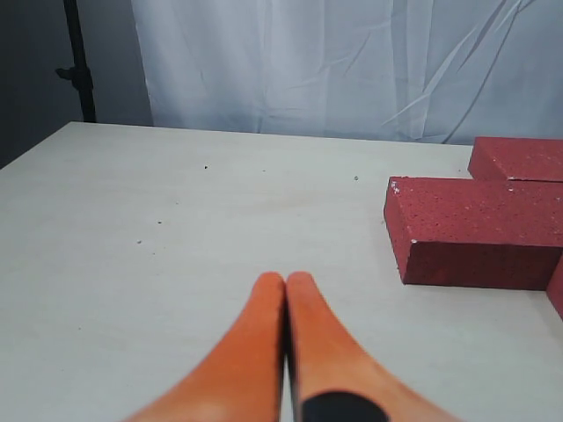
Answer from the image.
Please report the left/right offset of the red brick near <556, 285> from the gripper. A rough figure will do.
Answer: Right 0.24 meters
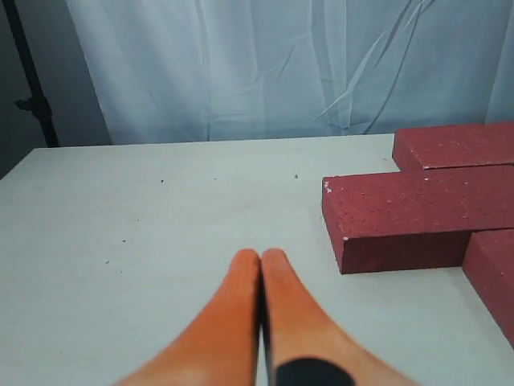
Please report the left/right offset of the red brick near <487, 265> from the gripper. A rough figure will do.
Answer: Right 0.21 meters
